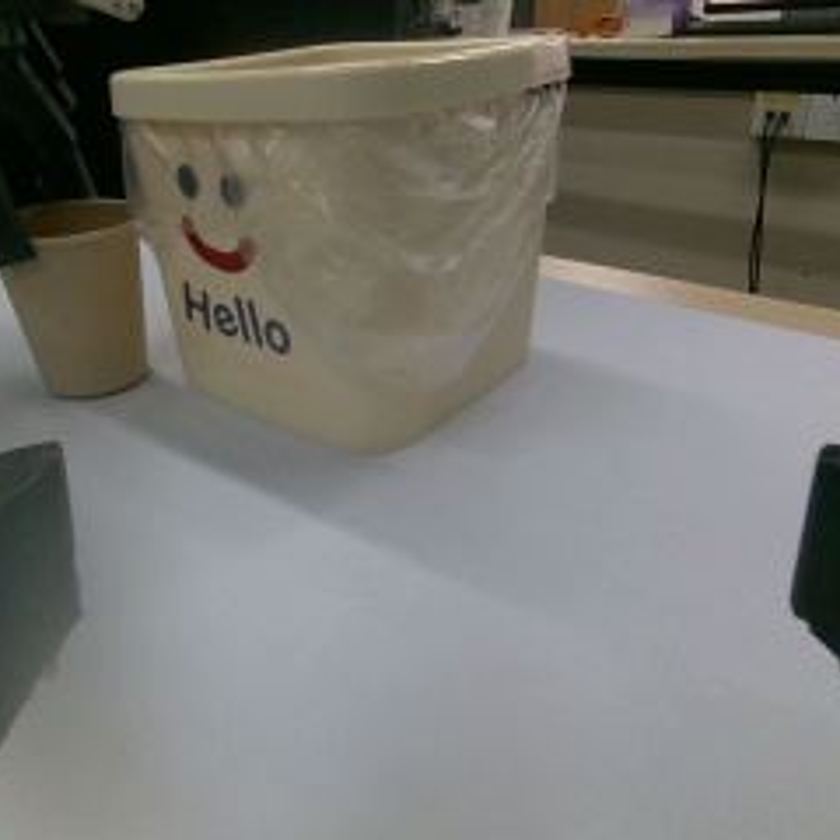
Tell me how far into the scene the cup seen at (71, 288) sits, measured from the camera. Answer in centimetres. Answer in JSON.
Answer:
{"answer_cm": 33.2}
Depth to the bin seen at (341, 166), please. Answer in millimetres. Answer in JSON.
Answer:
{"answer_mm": 254}
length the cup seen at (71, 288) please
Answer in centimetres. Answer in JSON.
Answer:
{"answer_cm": 10.2}
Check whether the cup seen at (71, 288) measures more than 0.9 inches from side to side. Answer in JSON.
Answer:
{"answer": true}
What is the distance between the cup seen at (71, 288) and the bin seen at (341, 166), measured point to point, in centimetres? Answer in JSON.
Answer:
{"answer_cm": 14.6}
